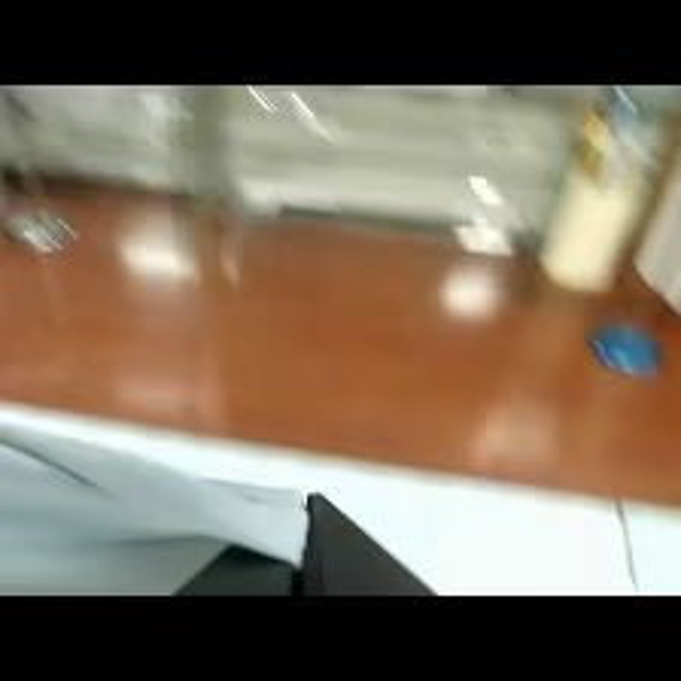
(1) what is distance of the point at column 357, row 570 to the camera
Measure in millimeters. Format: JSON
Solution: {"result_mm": 142}
